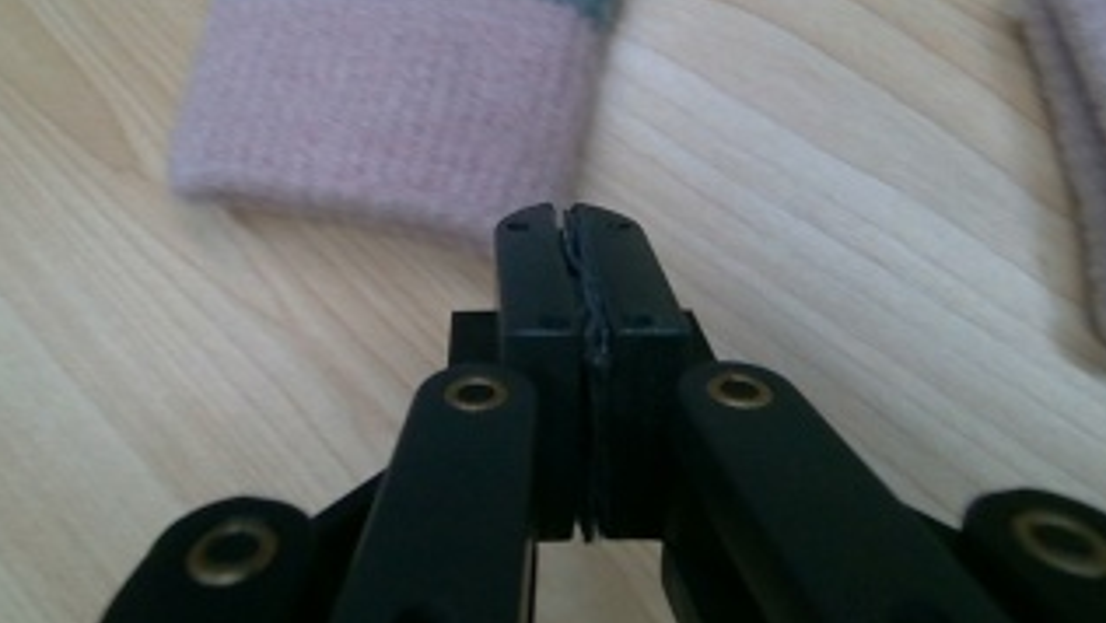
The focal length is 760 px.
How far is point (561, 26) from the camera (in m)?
0.16
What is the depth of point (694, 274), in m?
0.15
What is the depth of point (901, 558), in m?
0.05
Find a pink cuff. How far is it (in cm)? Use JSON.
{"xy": [390, 92], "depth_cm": 15.8}
